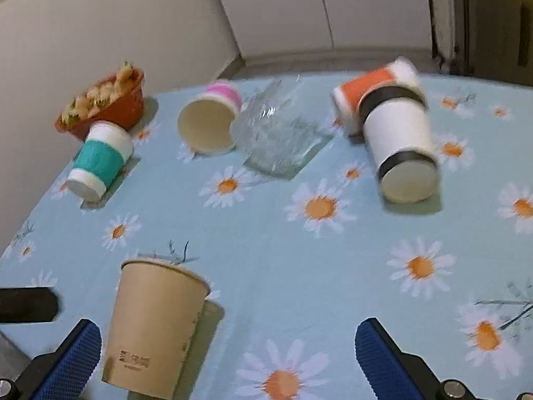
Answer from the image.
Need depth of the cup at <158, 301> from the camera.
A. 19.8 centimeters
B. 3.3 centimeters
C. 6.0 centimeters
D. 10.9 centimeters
A.
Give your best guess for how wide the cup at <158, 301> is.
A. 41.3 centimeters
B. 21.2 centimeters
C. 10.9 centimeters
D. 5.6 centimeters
D.
